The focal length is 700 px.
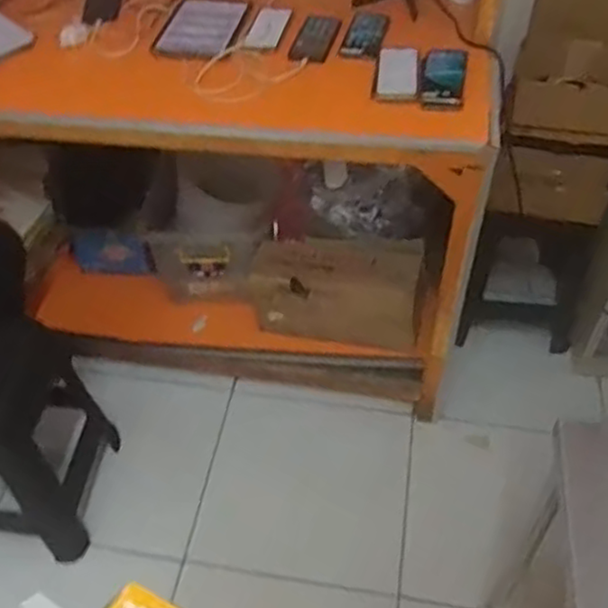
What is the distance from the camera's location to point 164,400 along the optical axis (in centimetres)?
187.5

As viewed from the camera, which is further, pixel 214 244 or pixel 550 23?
pixel 214 244

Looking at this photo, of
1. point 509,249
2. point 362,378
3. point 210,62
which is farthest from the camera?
point 509,249

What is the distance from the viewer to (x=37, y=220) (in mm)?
1920

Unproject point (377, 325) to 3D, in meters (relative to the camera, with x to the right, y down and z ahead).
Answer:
(0.184, 0.054, 1.758)

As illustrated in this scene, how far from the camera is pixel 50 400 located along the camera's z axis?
161.4 centimetres

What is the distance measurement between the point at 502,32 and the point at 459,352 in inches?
36.54

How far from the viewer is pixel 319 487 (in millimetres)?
1812

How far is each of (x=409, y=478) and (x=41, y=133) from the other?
115.7 cm

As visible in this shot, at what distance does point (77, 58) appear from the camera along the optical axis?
4.894ft

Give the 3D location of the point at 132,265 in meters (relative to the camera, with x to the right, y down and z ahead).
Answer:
(-0.480, -0.106, 1.948)

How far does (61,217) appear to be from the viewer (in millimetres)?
1915

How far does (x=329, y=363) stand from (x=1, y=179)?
3.395 ft

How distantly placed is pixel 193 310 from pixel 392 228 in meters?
0.61

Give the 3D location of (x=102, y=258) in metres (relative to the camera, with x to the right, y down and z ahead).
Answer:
(-0.564, -0.126, 1.949)

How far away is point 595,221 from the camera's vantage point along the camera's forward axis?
5.399 ft

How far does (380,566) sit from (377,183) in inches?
35.03

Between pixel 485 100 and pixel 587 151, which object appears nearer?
pixel 485 100

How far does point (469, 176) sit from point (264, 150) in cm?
37.6

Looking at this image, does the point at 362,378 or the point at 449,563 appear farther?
the point at 362,378

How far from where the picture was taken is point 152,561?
1.77 m

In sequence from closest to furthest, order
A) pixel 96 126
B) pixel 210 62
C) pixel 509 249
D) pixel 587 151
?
pixel 96 126 < pixel 210 62 < pixel 587 151 < pixel 509 249

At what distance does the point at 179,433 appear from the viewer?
1.87m
